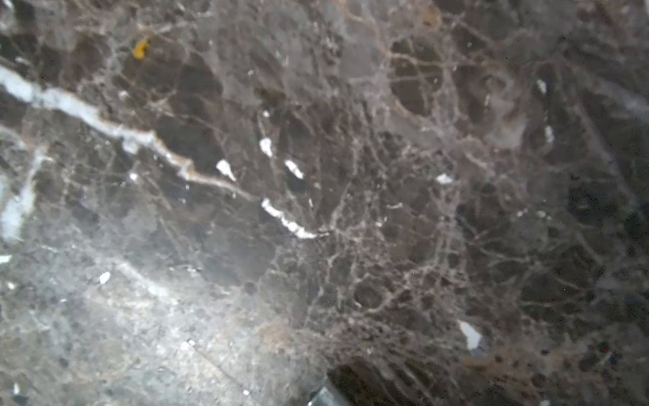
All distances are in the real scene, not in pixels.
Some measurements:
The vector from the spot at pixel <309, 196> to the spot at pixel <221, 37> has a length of 0.048 m.
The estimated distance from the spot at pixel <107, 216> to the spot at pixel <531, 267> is 0.119 m.
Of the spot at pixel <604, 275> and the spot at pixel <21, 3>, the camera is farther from the spot at pixel <21, 3>.
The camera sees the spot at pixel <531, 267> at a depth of 0.093 m.
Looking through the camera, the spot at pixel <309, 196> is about 0.101 m away.
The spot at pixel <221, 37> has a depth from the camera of 0.107 m.
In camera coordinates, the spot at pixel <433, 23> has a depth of 0.101 m.
